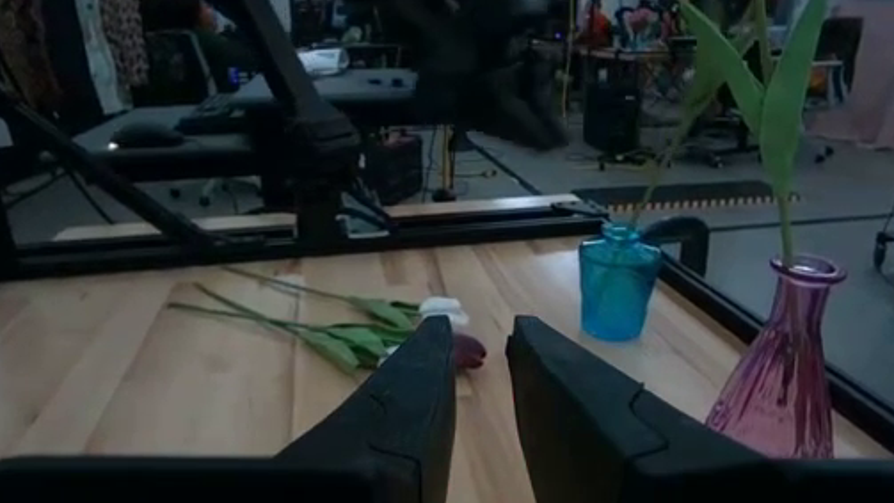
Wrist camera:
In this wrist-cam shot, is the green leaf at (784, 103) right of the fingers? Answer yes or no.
Yes
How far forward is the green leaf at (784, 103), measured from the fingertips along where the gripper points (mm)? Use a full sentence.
In the pointing direction, the distance still to close between the jaws and the green leaf at (784, 103) is 192 millimetres.
